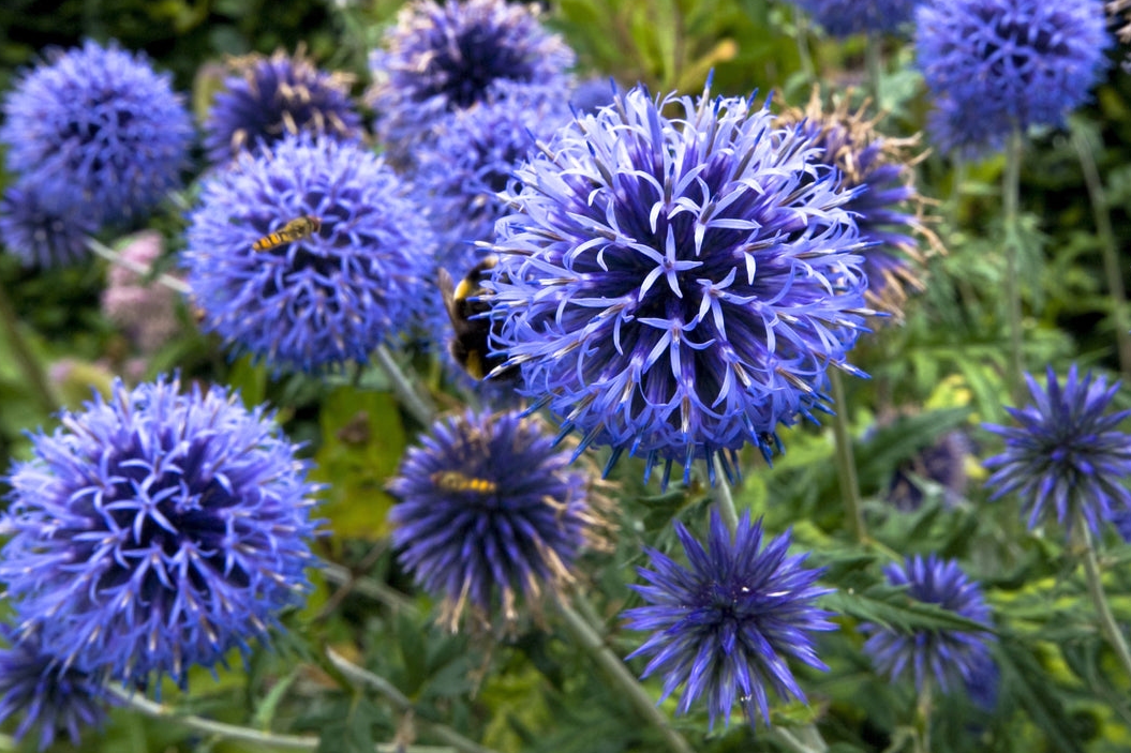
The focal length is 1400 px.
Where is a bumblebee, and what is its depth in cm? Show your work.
Location: (470, 320)
Edge pixels: (466, 273), (479, 379)
Span in the image = sqrt((479 - 466)^2 + (379 - 273)^2) = 107 px
Actual span: about 1.5 cm
Depth = focal length * actual span / span in the image = 1400 * 1.5 / 107 = 19.6 cm
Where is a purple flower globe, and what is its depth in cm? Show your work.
Location: (678, 276)
Edge pixels: (497, 224), (863, 329)
Span in the image = sqrt((863 - 497)^2 + (329 - 224)^2) = 381 px
Actual span: about 4.3 cm
Depth = focal length * actual span / span in the image = 1400 * 4.3 / 381 = 15.8 cm
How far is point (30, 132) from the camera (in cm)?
27.4
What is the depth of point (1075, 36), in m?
0.24
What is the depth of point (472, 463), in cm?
21.1
